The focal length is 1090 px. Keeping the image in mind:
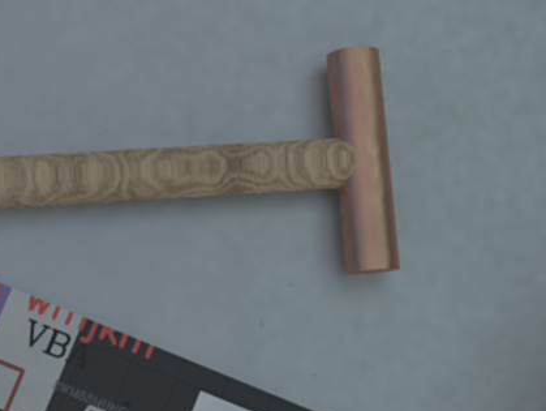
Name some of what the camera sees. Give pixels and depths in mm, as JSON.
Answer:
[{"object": "hammer", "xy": [153, 172], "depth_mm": 516}]

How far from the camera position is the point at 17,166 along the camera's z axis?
506mm

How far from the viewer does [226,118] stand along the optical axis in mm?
552

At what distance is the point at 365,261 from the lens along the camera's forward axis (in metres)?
0.53

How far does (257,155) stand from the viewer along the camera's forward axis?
1.727 feet

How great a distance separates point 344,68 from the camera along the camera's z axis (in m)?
0.54

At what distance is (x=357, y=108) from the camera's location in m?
0.54

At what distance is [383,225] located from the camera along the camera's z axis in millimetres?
531

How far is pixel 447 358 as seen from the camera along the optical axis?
0.55 metres
